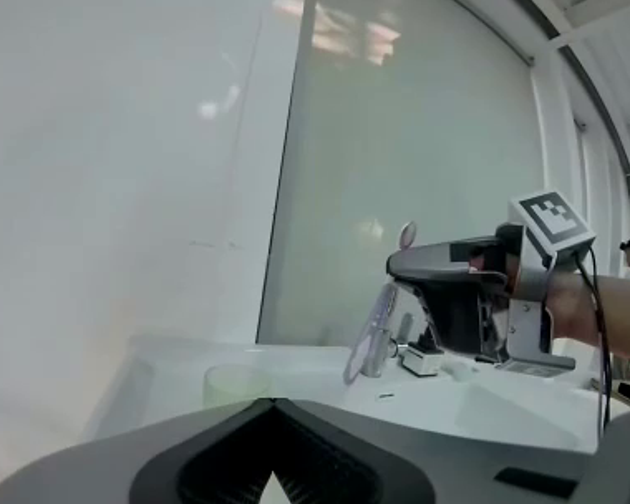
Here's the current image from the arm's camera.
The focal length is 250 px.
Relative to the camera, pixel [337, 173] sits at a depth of 711 millimeters.
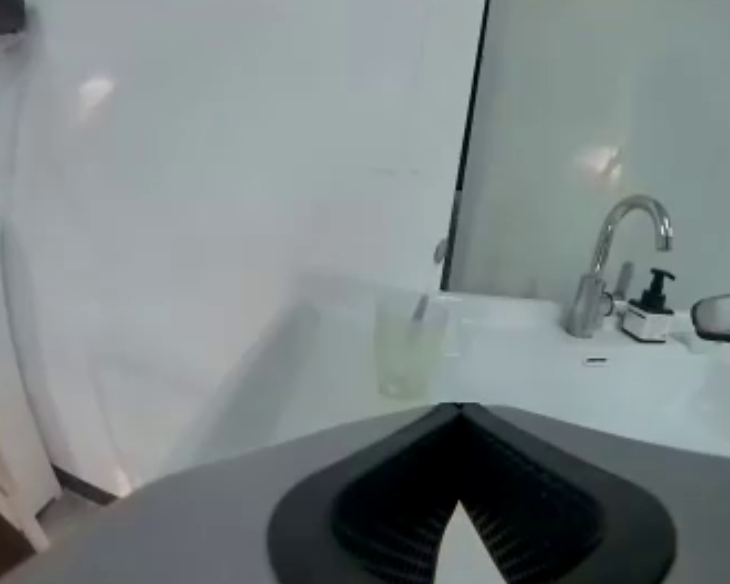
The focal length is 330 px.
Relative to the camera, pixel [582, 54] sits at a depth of 533 millimeters.
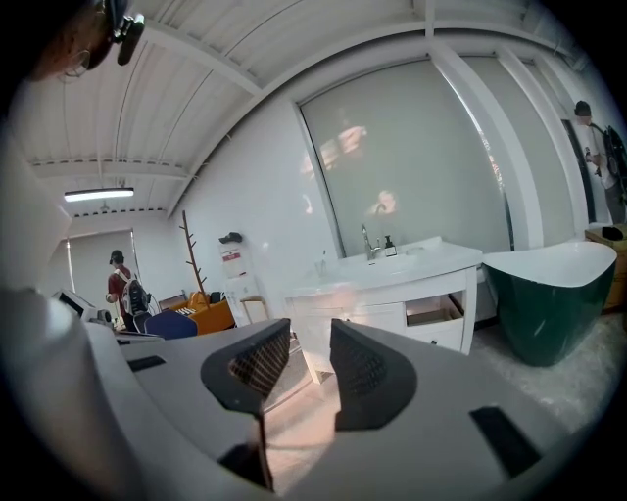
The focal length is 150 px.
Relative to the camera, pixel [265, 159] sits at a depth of 1404 millimeters.
